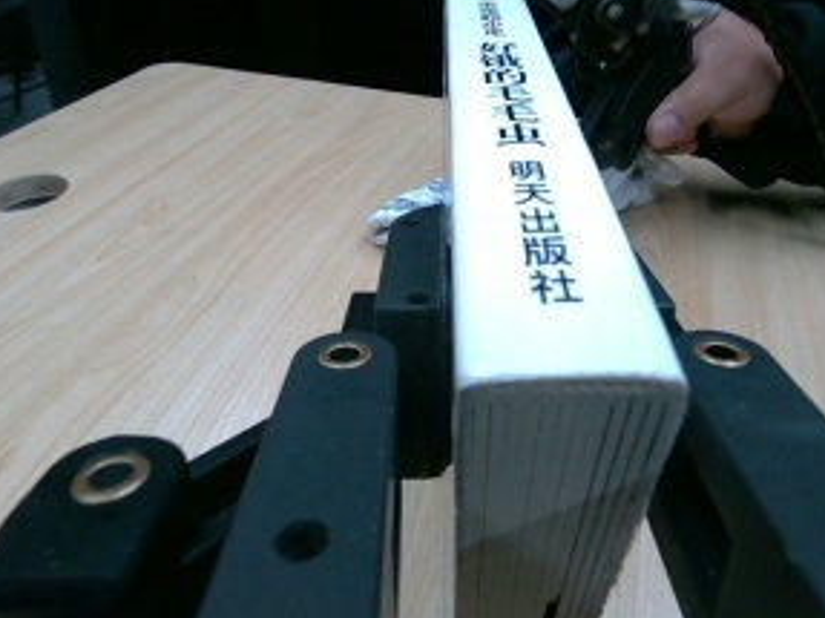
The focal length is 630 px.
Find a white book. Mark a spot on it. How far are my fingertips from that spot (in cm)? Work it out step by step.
Where the fingertips would meet: pixel (512, 287), depth ≈ 11.2 cm
White book: pixel (570, 400), depth ≈ 5.9 cm
Forward = object depth - fingertip depth = 5.9 - 11.2 = -5.3 cm
Right of the fingertips ≈ 0.1 cm
Down from the fingertips ≈ 1.0 cm
Distance = √(forward² + right² + down²) = √((-5.3)² + 0.1² + 1.0²) = 5.4 cm
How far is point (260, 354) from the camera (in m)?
0.297
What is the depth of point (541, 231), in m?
0.077
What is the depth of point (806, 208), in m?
0.426
